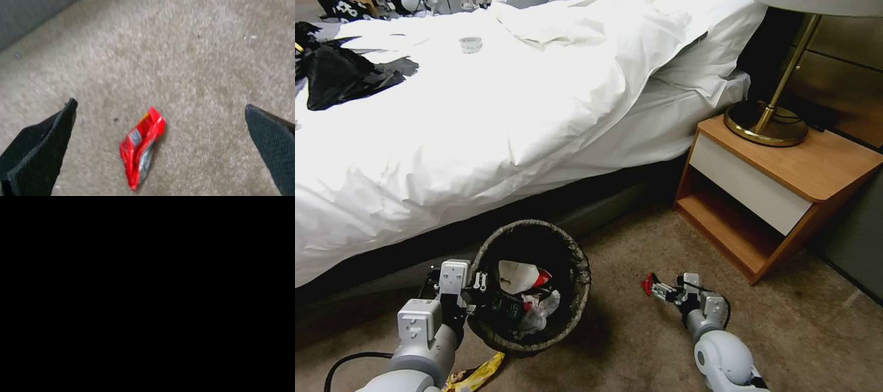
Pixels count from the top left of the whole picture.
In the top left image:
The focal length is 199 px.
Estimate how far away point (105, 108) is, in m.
0.28
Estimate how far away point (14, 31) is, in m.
0.36
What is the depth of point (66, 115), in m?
0.10
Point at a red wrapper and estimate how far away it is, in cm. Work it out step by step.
Position in the image: (141, 147)
Edges: (122, 140), (152, 153)
Apparent size = √((152 − 122)² + (153 − 140)²) = 33 px
True size ≈ 3.9 cm
Distance = focal length × true size / apparent size = 199 × 3.9 / 33 = 23.5 cm
